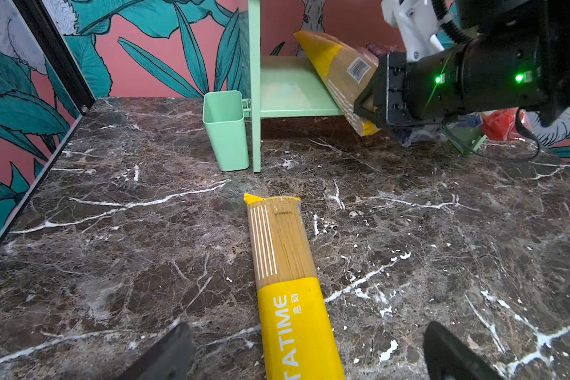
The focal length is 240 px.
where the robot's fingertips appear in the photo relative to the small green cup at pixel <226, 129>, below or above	below
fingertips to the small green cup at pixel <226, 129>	0.335 m
